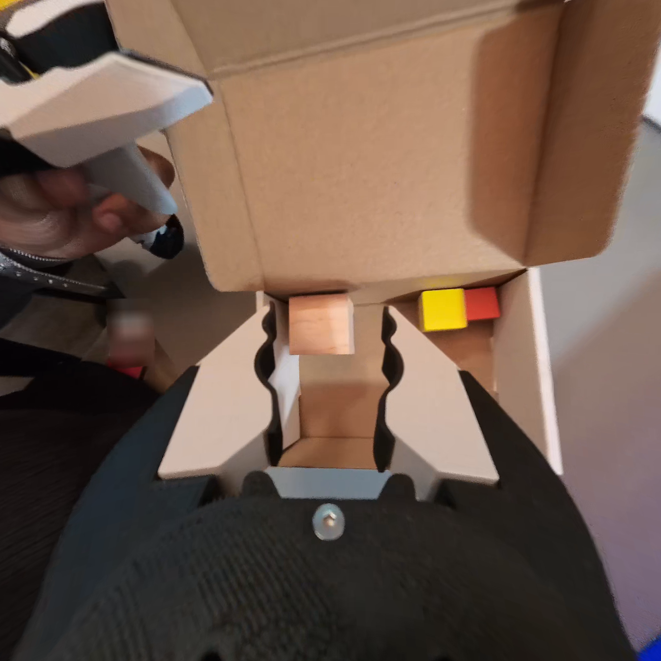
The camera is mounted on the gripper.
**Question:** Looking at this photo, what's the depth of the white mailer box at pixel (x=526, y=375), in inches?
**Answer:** It's roughly 6.0 in from the lens.

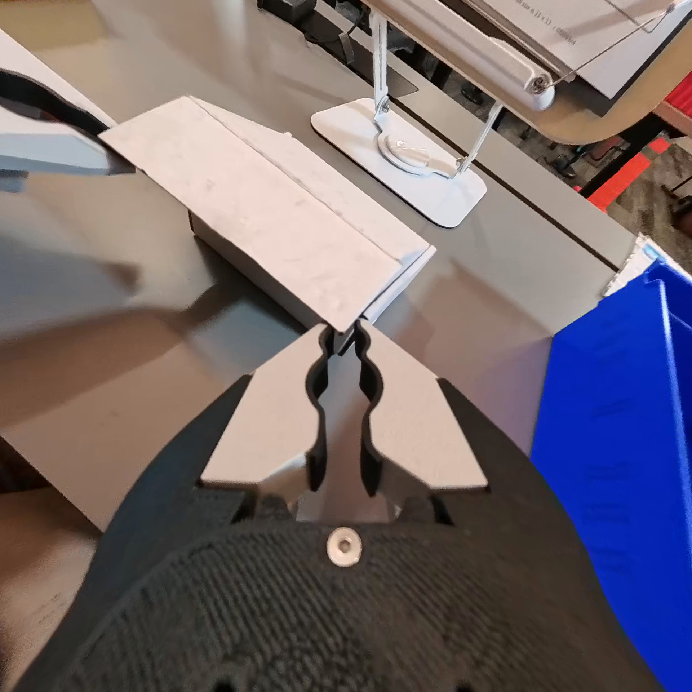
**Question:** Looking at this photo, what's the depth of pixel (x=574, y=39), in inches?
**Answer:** It's roughly 8.2 in from the lens.

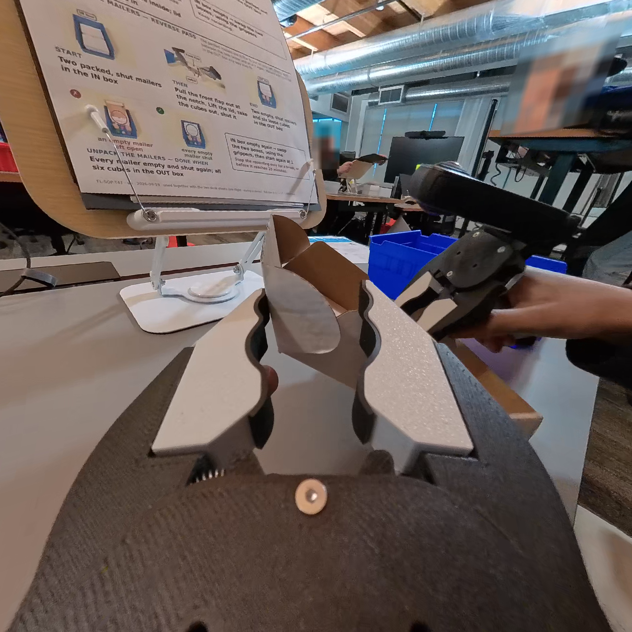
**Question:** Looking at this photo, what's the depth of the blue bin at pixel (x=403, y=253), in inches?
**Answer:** It's roughly 17.7 in from the lens.

